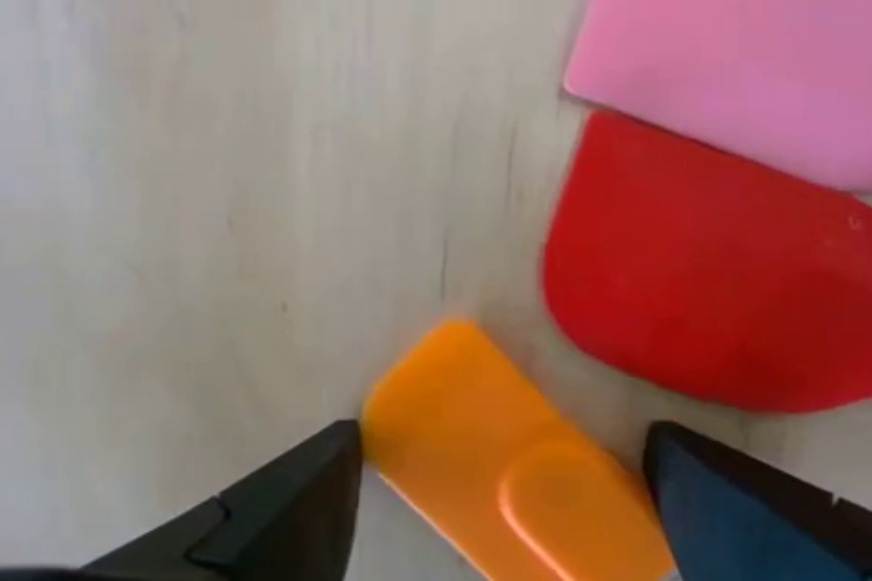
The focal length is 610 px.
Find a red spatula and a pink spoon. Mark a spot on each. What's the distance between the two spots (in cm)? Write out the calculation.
Red spatula: at (736, 283), depth ≈ 9.9 cm
Pink spoon: at (856, 92), depth ≈ 9.4 cm
Offset across the image ≈ 3.4 cm
Depth offset = 9.9 - 9.4 = 0.5 cm
Total distance = √(offset across the image² + depth offset²) = √(3.4² + 0.5²) = 3.4 cm
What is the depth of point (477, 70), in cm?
9.7
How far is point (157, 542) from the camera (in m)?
0.064
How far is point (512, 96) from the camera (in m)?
0.098
